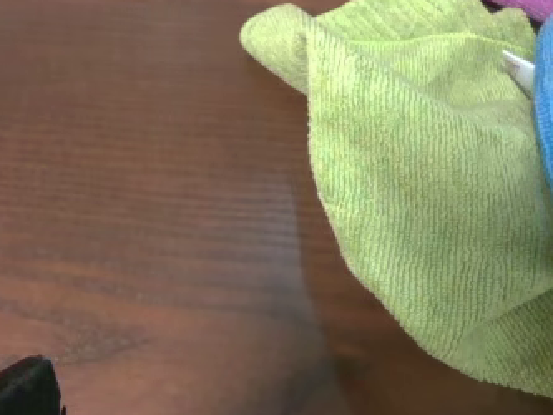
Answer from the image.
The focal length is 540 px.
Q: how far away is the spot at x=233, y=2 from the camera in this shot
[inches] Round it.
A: About 11 in
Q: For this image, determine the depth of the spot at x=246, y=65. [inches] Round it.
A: About 10 in
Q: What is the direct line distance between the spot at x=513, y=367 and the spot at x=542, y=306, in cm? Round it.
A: About 2 cm
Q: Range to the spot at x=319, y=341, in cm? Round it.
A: About 19 cm
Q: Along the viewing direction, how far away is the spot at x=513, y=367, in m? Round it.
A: About 0.17 m
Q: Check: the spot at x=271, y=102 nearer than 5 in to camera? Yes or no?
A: No
